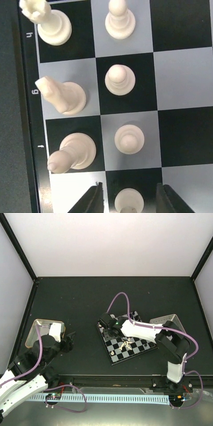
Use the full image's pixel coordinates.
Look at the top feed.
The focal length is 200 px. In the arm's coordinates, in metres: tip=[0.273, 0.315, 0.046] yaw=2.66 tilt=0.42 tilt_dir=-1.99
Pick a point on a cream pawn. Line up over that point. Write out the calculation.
Cream pawn: pixel (126, 208)
Where the gripper would land: (130, 184)
Error right in the image ≈ -0.001 m
Error up in the image ≈ -0.007 m
Image right, in the arm's axes = (cos(yaw), sin(yaw)) = (cos(2.66), sin(2.66)) = (-0.886, 0.463)
Image up, in the arm's axes = (-sin(yaw), cos(yaw)) = (-0.463, -0.886)
Move = error right · image right + error up · image up = -0.001 · (-0.886, 0.463) + (-0.007) · (-0.463, -0.886) = (0.004, 0.006) m
Target = tip + move = (0.273, 0.315) + (0.004, 0.006) = (0.277, 0.321) m
Distance to move = √(0.004² + 0.006²) = 0.007 m
Lined up to begin with (within 0.02 m)? 0.007 < 0.02, so yes
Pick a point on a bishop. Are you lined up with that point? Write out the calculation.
Bishop: pixel (71, 154)
Where the gripper would land: (130, 184)
Error right in the image ≈ -0.025 m
Error up in the image ≈ 0.021 m
Image right, in the arm's axes = (cos(yaw), sin(yaw)) = (cos(2.66), sin(2.66)) = (-0.886, 0.463)
Image up, in the arm's axes = (-sin(yaw), cos(yaw)) = (-0.463, -0.886)
Move = error right · image right + error up · image up = -0.025 · (-0.886, 0.463) + 0.021 · (-0.463, -0.886) = (0.012, -0.030) m
Target = tip + move = (0.273, 0.315) + (0.012, -0.030) = (0.285, 0.285) m
Distance to move = √(0.012² + (-0.030)²) = 0.032 m
Lined up (within 0.02 m)? 0.032 ≥ 0.02, so no
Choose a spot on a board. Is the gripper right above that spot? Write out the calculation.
Board: pixel (183, 72)
Where the gripper would land: (130, 184)
Error right in the image ≈ 0.029 m
Error up in the image ≈ 0.060 m
Image right, in the arm's axes = (cos(yaw), sin(yaw)) = (cos(2.66), sin(2.66)) = (-0.886, 0.463)
Image up, in the arm's axes = (-sin(yaw), cos(yaw)) = (-0.463, -0.886)
Move = error right · image right + error up · image up = 0.029 · (-0.886, 0.463) + 0.060 · (-0.463, -0.886) = (-0.053, -0.040) m
Target = tip + move = (0.273, 0.315) + (-0.053, -0.040) = (0.220, 0.275) m
Distance to move = √((-0.053)² + (-0.040)²) = 0.066 m
Lined up (within 0.02 m)? 0.066 ≥ 0.02, so no
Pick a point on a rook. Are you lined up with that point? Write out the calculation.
Rook: pixel (51, 24)
Where the gripper would land: (130, 184)
Error right in the image ≈ -0.037 m
Error up in the image ≈ 0.082 m
Image right, in the arm's axes = (cos(yaw), sin(yaw)) = (cos(2.66), sin(2.66)) = (-0.886, 0.463)
Image up, in the arm's axes = (-sin(yaw), cos(yaw)) = (-0.463, -0.886)
Move = error right · image right + error up · image up = -0.037 · (-0.886, 0.463) + 0.082 · (-0.463, -0.886) = (-0.005, -0.090) m
Target = tip + move = (0.273, 0.315) + (-0.005, -0.090) = (0.268, 0.225) m
Distance to move = √((-0.005)² + (-0.090)²) = 0.090 m
Lined up (within 0.02 m)? 0.090 ≥ 0.02, so no
